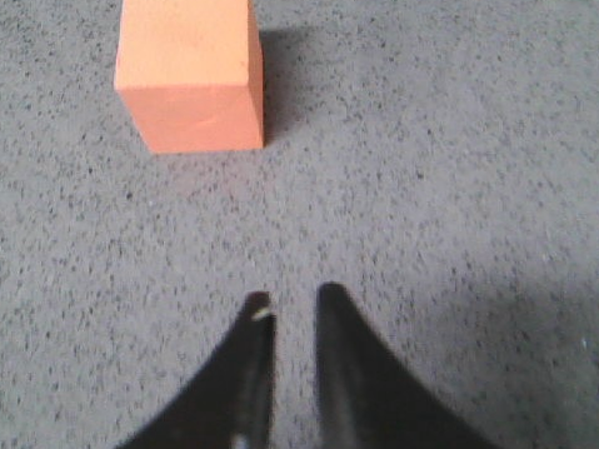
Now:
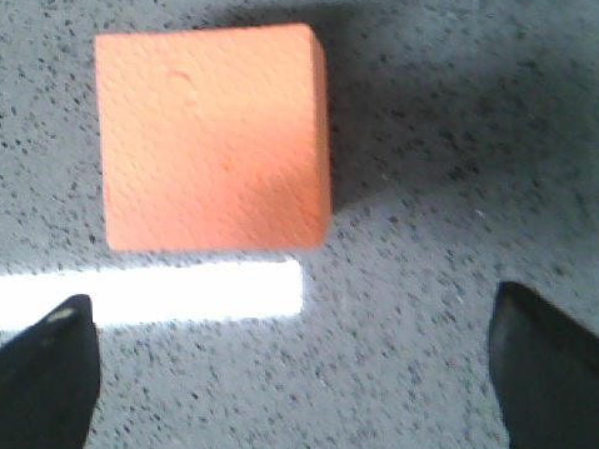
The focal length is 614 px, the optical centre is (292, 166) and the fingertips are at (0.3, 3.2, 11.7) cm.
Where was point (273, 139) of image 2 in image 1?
[221, 31]
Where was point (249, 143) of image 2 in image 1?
[207, 33]
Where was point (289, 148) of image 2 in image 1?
[230, 34]
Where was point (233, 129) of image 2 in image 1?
[198, 27]
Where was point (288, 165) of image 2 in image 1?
[228, 42]
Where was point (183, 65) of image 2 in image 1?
out of view
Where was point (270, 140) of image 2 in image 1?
[220, 31]
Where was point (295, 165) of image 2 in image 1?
[233, 42]
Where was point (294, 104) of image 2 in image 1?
[235, 15]
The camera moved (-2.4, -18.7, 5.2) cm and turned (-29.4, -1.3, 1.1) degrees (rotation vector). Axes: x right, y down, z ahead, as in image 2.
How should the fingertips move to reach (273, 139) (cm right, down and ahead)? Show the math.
Same point in image 1: (221, 31)
Lens distortion: small
Without the rotation = (221, 31) rotated by (29.4, 1.3, -1.1) degrees = (209, -380)
Disparity in y = -380 − 139 = -519 px
Pixels from centre = -380 − 166 = -546 px
Depth = (focal length × move down − pixels from centre × move ahead) ÷ disparity = (614 × (-18.7) − (-546) × 5.2) ÷ (-519) = (-11481.8 − (-2839.2)) ÷ (-519) = -8642.6 ÷ (-519) = 16.7 cm
Right of the camera = (x − centre x) × depth ÷ focal length = (273 − 292) × 16.7 ÷ 614 = -0.5 cm
Down from the camera = (y − centre y) × depth ÷ focal length = (139 − 166) × 16.7 ÷ 614 = -0.7 cm
From the fingertips = (right, down, depth) − fingertips = (-0.5, -0.7, 16.7) − (0.3, 3.2, 11.7) = (-0.8, -3.9, 5.0) cm
Would closing now pinch that exact spot? no
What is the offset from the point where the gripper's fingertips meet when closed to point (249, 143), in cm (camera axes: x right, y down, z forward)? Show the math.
Same point in image 1: (207, 33)
Lens distortion: small
Without the rotation = (207, 33) rotated by (29.4, 1.3, -1.1) degrees = (191, -376)
Disparity in y = -376 − 143 = -519 px
Pixels from centre = -376 − 166 = -542 px
Depth = (focal length × move down − pixels from centre × move ahead) ÷ disparity = (614 × (-18.7) − (-542) × 5.2) ÷ (-519) = (-11481.8 − (-2818.4)) ÷ (-519) = -8663.4 ÷ (-519) = 16.7 cm
Right of the camera = (x − centre x) × depth ÷ focal length = (249 − 292) × 16.7 ÷ 614 = -1.2 cm
Down from the camera = (y − centre y) × depth ÷ focal length = (143 − 166) × 16.7 ÷ 614 = -0.6 cm
From the fingertips = (right, down, depth) − fingertips = (-1.2, -0.6, 16.7) − (0.3, 3.2, 11.7) = (-1.5, -3.8, 5.0) cm
Would closing now pinch that exact spot? no
